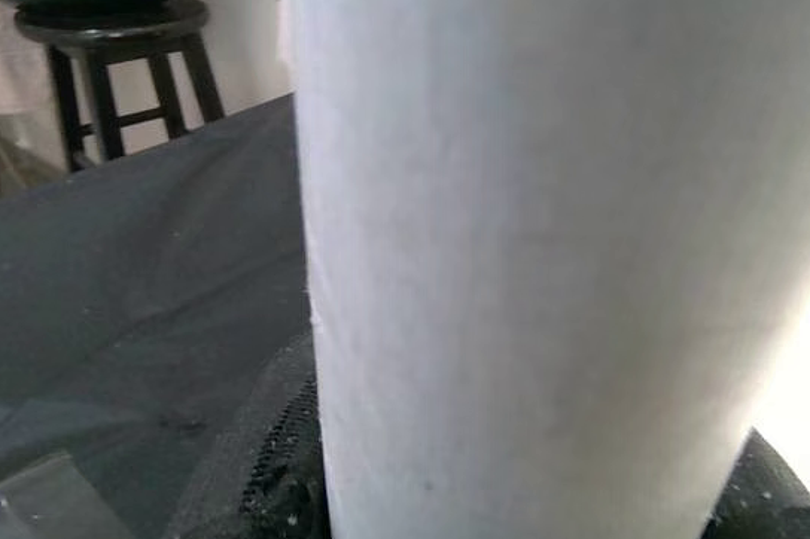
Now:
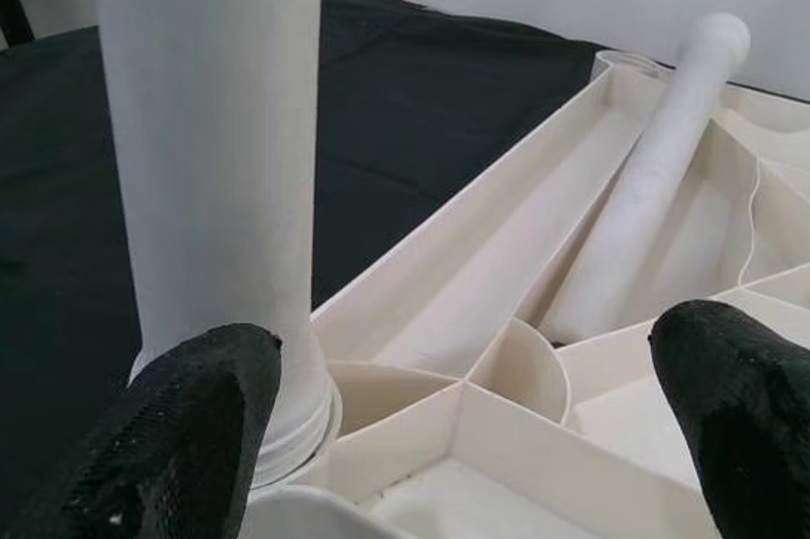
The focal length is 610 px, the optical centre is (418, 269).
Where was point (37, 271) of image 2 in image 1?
[214, 436]
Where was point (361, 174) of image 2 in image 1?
hidden
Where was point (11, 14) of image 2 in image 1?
[199, 68]
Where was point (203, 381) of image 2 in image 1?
on the gripper
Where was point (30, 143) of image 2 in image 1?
[212, 258]
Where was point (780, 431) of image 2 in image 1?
on the gripper
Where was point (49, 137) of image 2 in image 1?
[229, 251]
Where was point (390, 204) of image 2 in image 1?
hidden
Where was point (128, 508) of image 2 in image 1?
on the gripper
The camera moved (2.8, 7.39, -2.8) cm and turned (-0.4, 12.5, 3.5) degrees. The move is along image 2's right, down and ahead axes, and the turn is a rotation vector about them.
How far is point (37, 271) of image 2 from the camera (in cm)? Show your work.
Match in image 1: (214, 436)
Lens distortion: small
Without the rotation = (214, 436) rotated by (0.4, -12.5, -3.5) degrees = (65, 466)
Shift in y = 466 - 271 = 195 px
Pixels from centre = 466 - 269 = 197 px
Depth = (focal length * move down - pixels from centre * move ahead) / shift = (610 * 7.39 - 197 * (-2.8)) / 195 = (4507.9 - (-551.6)) / 195 = 5059.5 / 195 = 25.9 cm
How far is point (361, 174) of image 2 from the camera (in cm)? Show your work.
Match in image 1: hidden, so can't triangulate
Estimated depth ~ 36.1 cm
